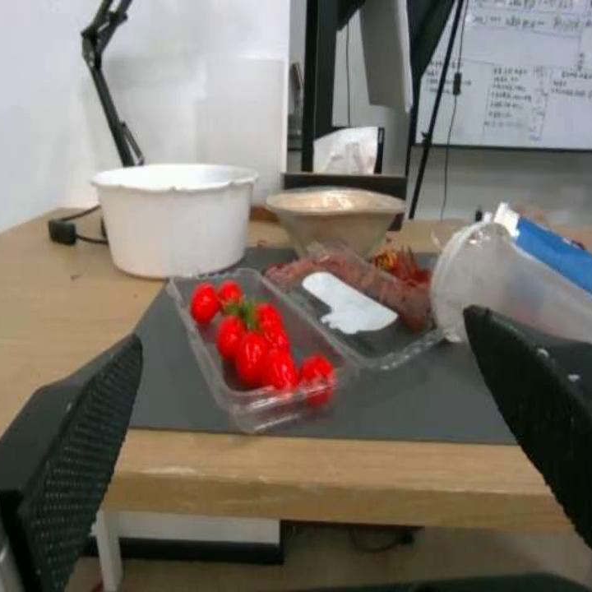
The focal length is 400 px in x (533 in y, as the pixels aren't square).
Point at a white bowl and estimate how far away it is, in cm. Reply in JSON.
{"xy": [173, 217], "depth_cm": 45.6}
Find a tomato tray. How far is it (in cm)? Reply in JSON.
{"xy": [252, 354], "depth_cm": 28.7}
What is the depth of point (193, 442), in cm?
24.7
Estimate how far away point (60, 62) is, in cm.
77.3
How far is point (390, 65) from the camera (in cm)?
129.4
